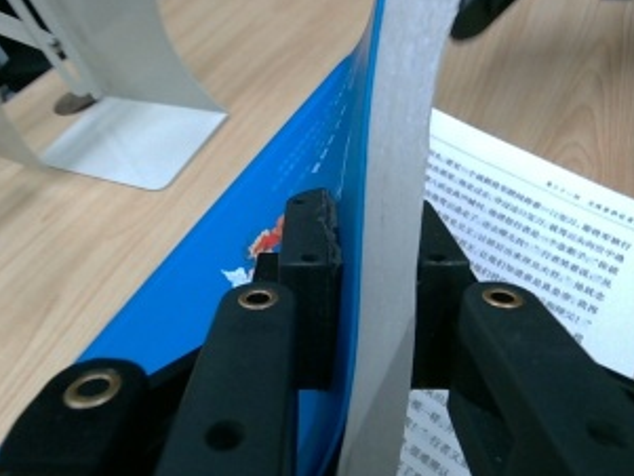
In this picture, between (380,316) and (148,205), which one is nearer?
(380,316)

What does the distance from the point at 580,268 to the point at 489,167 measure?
0.055 meters

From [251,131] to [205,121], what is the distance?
43 mm

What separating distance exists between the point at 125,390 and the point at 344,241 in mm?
49

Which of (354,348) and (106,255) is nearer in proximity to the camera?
(354,348)

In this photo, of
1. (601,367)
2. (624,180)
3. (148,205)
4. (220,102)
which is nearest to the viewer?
(601,367)

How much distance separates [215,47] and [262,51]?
5.3 cm

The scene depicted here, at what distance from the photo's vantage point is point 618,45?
1.016 feet

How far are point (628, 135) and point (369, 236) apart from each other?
0.247 m

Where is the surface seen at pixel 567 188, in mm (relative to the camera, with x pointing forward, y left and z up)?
(186, -103, 20)

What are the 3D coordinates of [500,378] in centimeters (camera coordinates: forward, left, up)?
(6.3, -2.6, -2.0)

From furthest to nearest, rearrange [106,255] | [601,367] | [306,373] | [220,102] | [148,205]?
[220,102] → [148,205] → [106,255] → [306,373] → [601,367]

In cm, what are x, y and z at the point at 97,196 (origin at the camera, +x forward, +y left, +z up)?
(31.0, 14.9, 2.8)

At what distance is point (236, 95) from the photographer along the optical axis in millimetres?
361

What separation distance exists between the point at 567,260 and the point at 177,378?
0.162 meters

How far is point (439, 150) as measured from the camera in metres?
0.206

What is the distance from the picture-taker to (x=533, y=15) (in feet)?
1.169

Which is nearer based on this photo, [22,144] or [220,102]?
[22,144]

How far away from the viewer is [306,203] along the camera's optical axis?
0.113 m

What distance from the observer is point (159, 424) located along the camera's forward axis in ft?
0.220

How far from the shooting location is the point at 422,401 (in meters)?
0.179

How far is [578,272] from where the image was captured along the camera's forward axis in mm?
177

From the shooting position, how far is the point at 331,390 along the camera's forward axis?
8.4 cm
